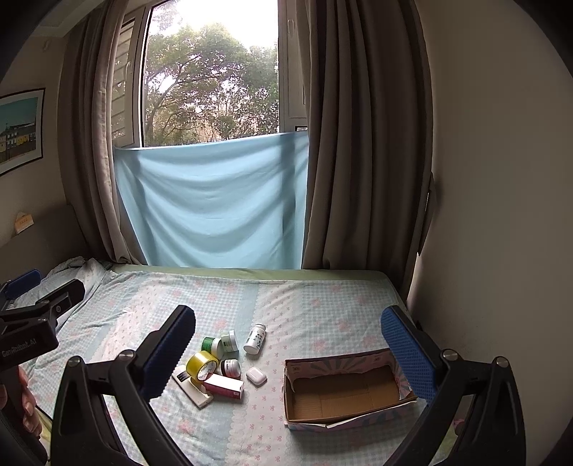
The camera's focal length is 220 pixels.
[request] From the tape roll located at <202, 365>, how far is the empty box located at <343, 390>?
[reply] Roughly 15.6 inches
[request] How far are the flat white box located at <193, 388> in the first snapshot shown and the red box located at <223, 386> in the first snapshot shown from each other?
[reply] Roughly 4.1 inches
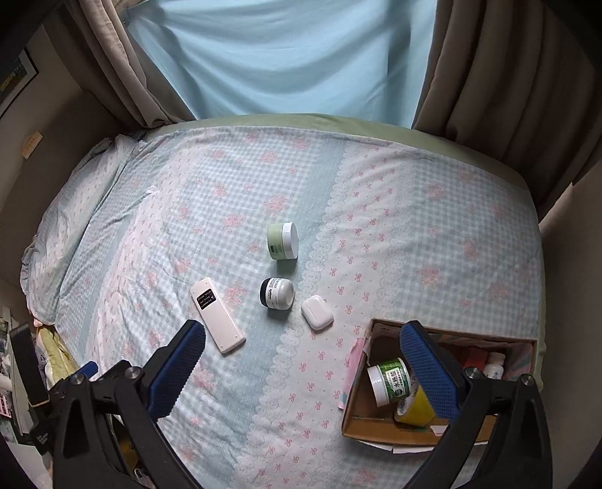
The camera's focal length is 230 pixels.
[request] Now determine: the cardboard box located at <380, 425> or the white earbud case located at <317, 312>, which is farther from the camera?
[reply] The white earbud case
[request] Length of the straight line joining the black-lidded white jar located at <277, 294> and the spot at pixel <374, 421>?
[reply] Roughly 10.9 inches
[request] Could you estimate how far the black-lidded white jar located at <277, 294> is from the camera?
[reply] Roughly 15.3 inches
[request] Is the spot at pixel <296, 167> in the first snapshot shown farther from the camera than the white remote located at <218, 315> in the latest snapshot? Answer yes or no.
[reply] Yes
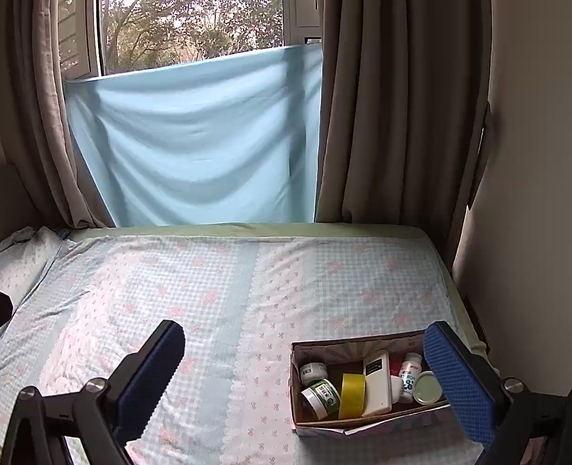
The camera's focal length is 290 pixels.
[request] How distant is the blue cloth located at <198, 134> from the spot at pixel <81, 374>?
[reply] Roughly 38.6 inches
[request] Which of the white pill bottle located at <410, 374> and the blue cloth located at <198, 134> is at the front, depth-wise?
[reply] The white pill bottle
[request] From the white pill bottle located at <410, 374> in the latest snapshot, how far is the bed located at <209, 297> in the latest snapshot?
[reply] Roughly 22.2 inches
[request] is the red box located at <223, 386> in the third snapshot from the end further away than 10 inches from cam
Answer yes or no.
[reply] Yes
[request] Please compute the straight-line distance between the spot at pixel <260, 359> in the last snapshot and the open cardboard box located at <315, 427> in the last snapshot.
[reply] Roughly 9.7 inches
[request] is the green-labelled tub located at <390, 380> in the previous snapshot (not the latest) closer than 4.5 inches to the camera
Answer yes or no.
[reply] No
